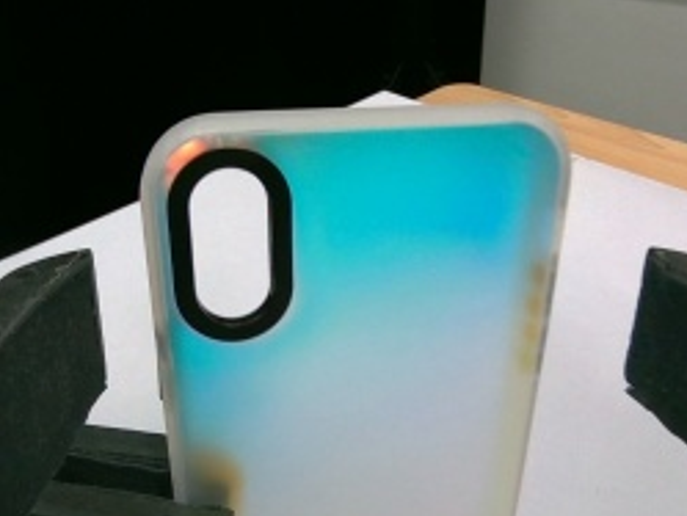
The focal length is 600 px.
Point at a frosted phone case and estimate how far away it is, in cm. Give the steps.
Pixel: (349, 395)
Edges: (158, 336), (542, 336)
Size in pixels = 542 - 158 = 384 px
Actual size ≈ 6.6 cm
Depth = focal length * actual size / size in pixels = 600 * 6.6 / 384 = 10.3 cm
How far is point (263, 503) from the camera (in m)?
0.11
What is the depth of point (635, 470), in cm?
22.4
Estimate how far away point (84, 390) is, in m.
0.09
